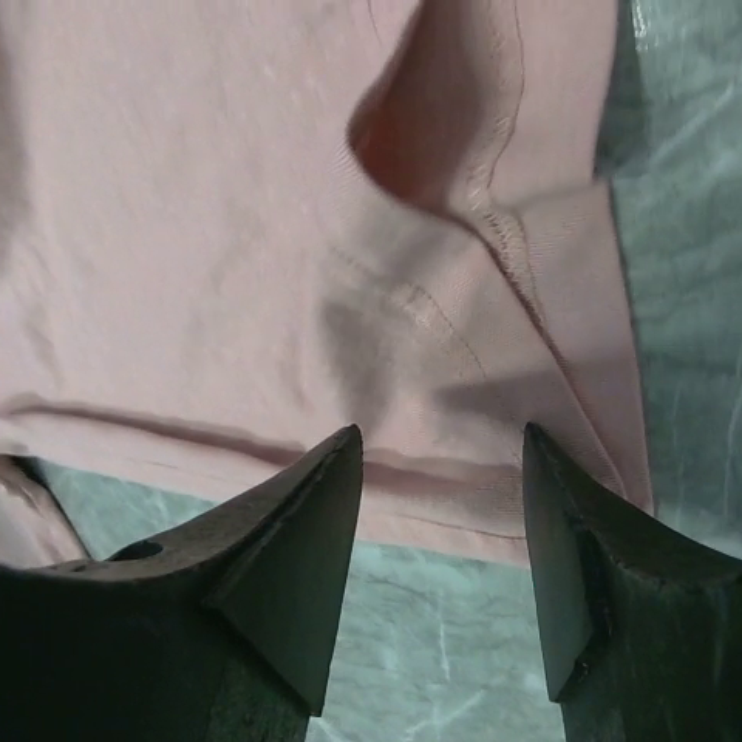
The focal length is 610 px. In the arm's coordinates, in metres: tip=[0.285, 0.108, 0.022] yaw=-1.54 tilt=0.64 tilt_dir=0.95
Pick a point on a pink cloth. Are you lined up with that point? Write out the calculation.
Pink cloth: at (258, 224)
Spot straight below the gripper: (460, 424)
Error right in the picture ≈ -0.065 m
Error up in the picture ≈ 0.042 m
Picture right, in the arm's axes = (cos(yaw), sin(yaw)) = (cos(-1.54), sin(-1.54)) = (0.031, -1.000)
Picture up, in the arm's axes = (-sin(yaw), cos(yaw)) = (1.000, 0.031)
Move = error right × picture right + error up × picture up = -0.065 × (0.031, -1.000) + 0.042 × (1.000, 0.031) = (0.040, 0.066) m
Goal = tip + move = (0.285, 0.108) + (0.040, 0.066) = (0.325, 0.174) m
Length of the move = √(0.040² + 0.066²) = 0.077 m
Lined up (within 0.02 m)? 0.077 ≥ 0.02, so no
